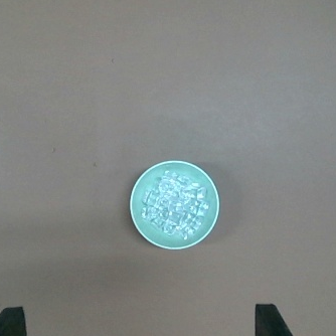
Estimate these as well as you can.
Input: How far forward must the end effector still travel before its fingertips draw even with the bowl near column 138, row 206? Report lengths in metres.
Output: ~0.445 m.
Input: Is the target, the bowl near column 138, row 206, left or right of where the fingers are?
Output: Left.
